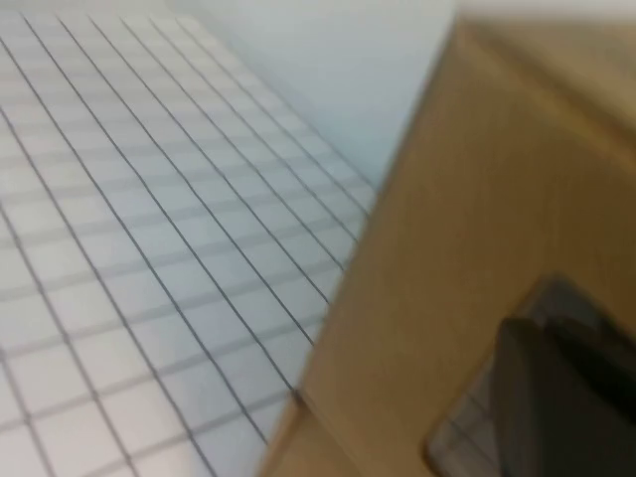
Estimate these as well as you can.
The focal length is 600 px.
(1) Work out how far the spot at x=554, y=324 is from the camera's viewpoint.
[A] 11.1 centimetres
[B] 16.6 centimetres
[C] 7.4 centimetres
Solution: A
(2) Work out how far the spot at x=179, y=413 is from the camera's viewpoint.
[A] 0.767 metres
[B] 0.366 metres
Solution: B
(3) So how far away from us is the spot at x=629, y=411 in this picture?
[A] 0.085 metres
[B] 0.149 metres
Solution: A
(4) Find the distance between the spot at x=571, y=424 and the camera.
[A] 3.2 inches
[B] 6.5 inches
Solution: A
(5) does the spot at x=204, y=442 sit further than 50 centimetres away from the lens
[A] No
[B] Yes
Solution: A
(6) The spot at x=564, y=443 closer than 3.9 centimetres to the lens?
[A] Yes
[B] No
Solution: B
